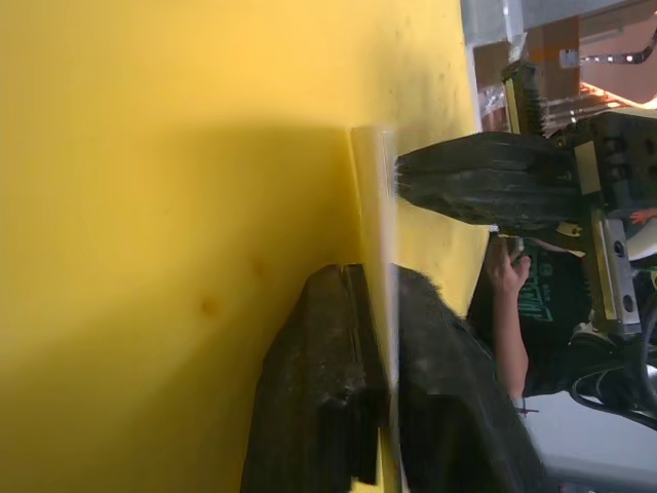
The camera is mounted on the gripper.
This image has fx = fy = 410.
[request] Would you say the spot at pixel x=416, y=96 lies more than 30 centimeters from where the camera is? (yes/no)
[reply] No
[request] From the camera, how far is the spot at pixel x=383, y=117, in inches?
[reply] 5.7 inches
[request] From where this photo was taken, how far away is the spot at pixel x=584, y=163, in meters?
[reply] 0.153 meters
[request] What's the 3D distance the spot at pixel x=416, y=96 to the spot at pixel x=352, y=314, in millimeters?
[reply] 146 millimeters
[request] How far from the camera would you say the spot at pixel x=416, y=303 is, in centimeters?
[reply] 7.1 centimeters
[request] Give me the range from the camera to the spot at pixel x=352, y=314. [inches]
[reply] 2.9 inches
